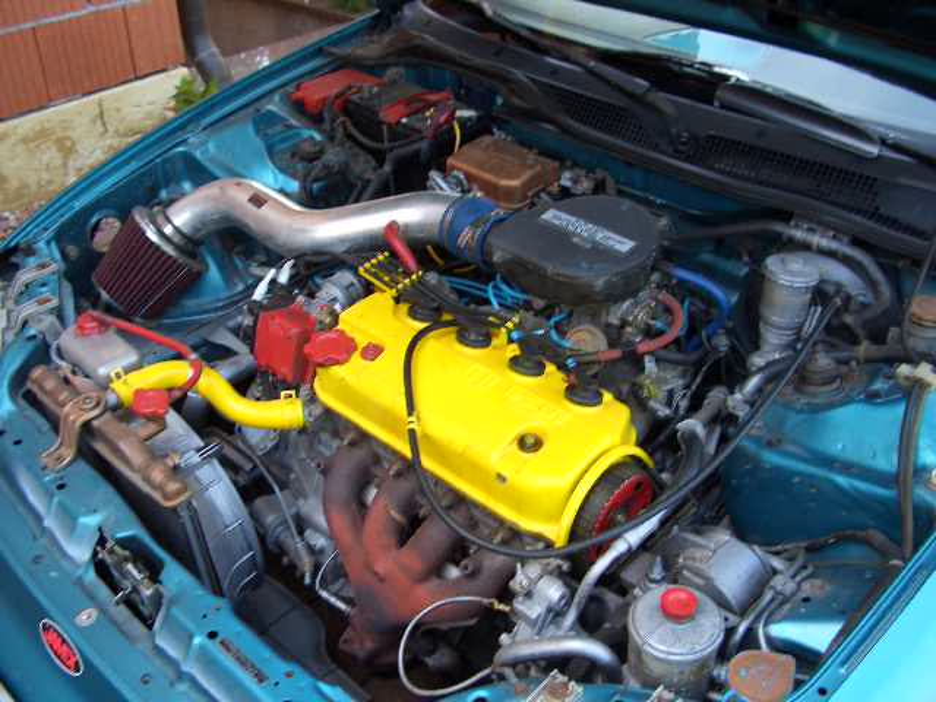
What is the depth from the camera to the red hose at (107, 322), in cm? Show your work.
Edges: (84, 311), (199, 378)
Actual span parallel to the image plane ≈ 17.2 cm
Apparent span = √((199 − 84)² + (378 − 311)²) = 133 px
Focal length ≈ 950 px
Depth = focal length × actual span ÷ apparent span = 950 × 17.2 ÷ 133 = 122.9 cm
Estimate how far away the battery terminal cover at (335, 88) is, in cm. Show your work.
Edges: (295, 105), (371, 74)
Actual span parallel to the image plane ≈ 16.7 cm
Apparent span = √((371 − 295)² + (105 − 74)²) = 82 px
Depth = focal length × actual span ÷ apparent span = 950 × 16.7 ÷ 82 = 193.5 cm
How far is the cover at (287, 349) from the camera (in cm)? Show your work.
Edges: (292, 304), (292, 384)
Actual span parallel to the image plane ≈ 10.4 cm
Apparent span = 384 − 304 = 80 px
Depth = focal length × actual span ÷ apparent span = 950 × 10.4 ÷ 80 = 123.5 cm
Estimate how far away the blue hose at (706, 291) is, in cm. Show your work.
Edges: (670, 264), (709, 342)
Actual span parallel to the image plane ≈ 12.7 cm
Apparent span = √((709 − 670)² + (342 − 264)²) = 87 px
Depth = focal length × actual span ÷ apparent span = 950 × 12.7 ÷ 87 = 138.7 cm
